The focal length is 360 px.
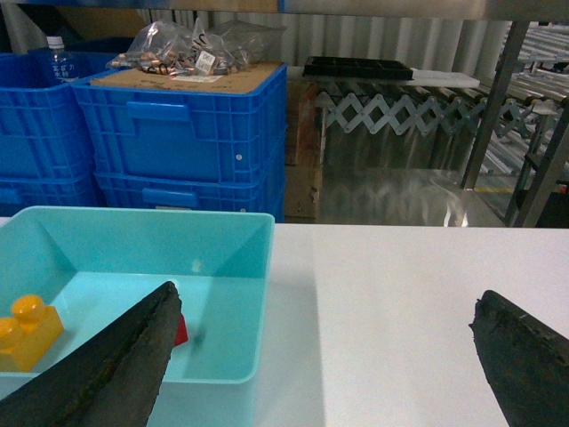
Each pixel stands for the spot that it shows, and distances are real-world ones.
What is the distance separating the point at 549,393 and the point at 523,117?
5.738 ft

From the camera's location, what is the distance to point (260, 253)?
0.47 meters

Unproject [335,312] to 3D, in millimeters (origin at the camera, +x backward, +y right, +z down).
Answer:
(-450, 58, 114)

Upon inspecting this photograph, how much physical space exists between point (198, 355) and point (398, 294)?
0.27m

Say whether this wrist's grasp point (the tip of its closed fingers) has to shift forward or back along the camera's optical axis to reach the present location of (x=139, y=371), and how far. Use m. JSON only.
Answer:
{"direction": "back", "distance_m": 0.026}

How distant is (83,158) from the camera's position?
65.2 cm

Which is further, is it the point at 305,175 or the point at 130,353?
the point at 305,175

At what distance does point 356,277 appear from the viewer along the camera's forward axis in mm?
509

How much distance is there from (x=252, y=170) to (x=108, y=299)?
0.31 meters

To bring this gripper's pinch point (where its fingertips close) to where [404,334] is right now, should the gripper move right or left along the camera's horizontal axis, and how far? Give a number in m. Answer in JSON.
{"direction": "right", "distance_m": 0.128}

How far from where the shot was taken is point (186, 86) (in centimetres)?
67.5

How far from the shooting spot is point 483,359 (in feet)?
0.31

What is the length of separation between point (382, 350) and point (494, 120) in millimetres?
1136

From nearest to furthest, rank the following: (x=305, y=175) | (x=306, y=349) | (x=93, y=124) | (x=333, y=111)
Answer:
(x=306, y=349) → (x=93, y=124) → (x=305, y=175) → (x=333, y=111)

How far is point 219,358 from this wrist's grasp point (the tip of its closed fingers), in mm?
316

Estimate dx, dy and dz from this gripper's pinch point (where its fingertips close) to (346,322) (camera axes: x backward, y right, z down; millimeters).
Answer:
(-337, 60, 100)

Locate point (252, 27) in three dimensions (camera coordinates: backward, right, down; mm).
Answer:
(-865, -89, -476)

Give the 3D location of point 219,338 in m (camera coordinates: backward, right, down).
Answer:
(-0.402, -0.079, 0.131)

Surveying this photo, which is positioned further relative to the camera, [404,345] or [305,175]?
[305,175]

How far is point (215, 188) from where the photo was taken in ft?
2.12

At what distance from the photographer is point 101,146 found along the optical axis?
641 millimetres

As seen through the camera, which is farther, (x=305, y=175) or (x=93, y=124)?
(x=305, y=175)

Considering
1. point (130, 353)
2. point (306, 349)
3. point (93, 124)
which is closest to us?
point (130, 353)

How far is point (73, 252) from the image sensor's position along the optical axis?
47.6 cm

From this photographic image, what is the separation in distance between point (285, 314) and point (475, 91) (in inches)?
59.61

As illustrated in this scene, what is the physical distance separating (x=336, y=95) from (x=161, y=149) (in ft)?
3.34

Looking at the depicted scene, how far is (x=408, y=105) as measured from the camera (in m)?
1.44
